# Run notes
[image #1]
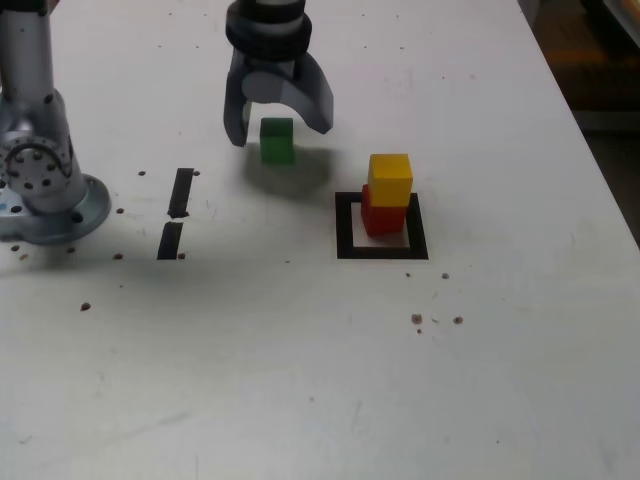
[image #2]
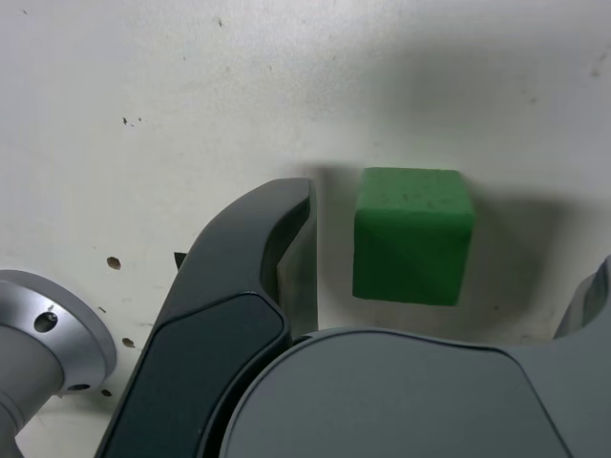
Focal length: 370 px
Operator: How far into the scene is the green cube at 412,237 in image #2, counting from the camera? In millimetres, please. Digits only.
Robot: 117
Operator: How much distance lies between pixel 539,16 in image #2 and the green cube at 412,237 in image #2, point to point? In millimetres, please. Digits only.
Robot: 80
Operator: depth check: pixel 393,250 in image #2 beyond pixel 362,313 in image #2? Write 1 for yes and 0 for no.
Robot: 0
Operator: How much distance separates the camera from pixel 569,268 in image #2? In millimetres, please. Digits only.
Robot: 158
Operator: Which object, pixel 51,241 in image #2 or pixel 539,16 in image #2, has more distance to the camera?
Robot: pixel 51,241 in image #2
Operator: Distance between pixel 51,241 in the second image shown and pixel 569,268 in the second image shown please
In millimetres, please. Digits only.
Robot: 264
